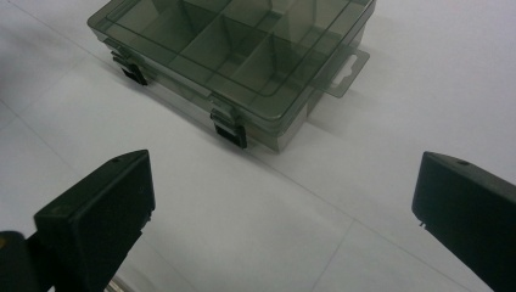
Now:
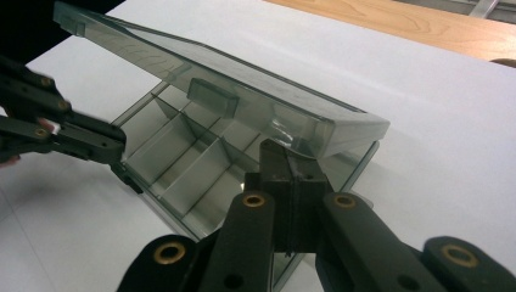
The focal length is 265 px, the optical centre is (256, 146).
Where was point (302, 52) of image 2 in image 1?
out of view
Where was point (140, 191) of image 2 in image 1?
[145, 83]
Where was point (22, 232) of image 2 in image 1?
[31, 131]
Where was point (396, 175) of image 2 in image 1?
[388, 49]
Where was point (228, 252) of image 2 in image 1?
on the gripper
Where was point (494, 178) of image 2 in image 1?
[477, 43]
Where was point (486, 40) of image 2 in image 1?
out of view
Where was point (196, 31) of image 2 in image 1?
out of view
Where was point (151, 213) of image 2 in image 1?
[157, 102]
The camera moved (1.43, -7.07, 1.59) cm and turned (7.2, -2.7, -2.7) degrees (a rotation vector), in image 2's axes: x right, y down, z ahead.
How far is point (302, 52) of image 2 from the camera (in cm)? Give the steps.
In image 1: out of view, so can't triangulate
Estimated depth ≈ 30.7 cm
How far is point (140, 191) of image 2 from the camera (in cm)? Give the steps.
In image 1: (145, 83)
Lens distortion: small
Corrected for the turn = (145, 83) rotated by (-7.2, 2.7, 2.7) degrees = (164, 114)
Parallax in y = 114 - 191 = -77 px
Pixels from centre = 114 - 146 = -32 px
Depth = (focal length × move down - pixels from centre × move ahead) / parallax = (265 × (-7.07) - (-32) × 1.59) / (-77) = (-1873.55 - (-50.88)) / (-77) = -1822.67 / (-77) = 23.7 cm
